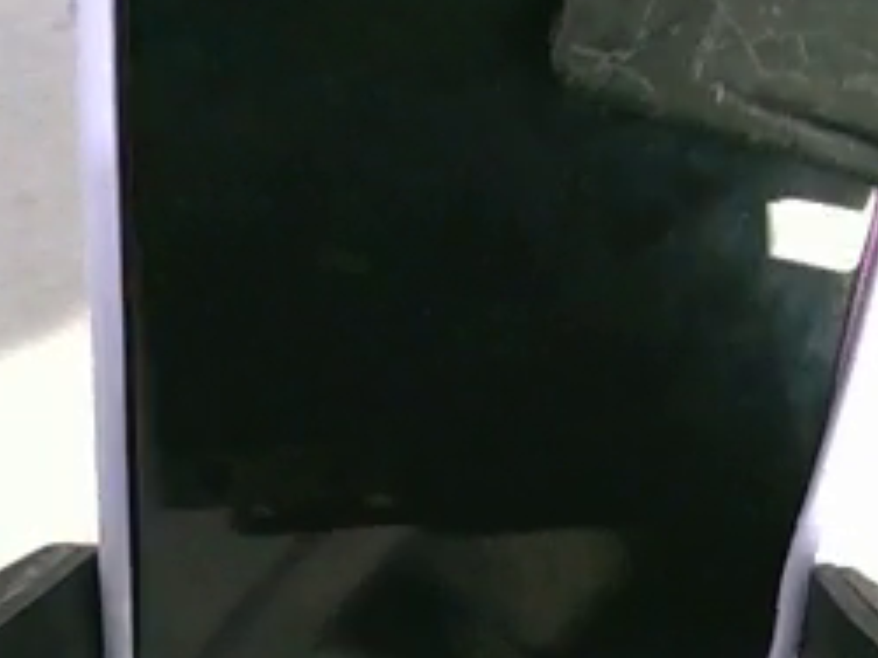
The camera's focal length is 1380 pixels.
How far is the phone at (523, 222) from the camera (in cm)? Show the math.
Physical span ≈ 6.9 cm
Opposite edges: (89, 222), (865, 222)
Span in the image = 865 - 89 = 776 px
Distance from the camera = focal length * physical span / span in the image = 1380 * 6.9 / 776 = 12.3 cm
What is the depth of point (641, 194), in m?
0.12
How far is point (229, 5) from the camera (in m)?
0.11
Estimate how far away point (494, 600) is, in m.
0.14
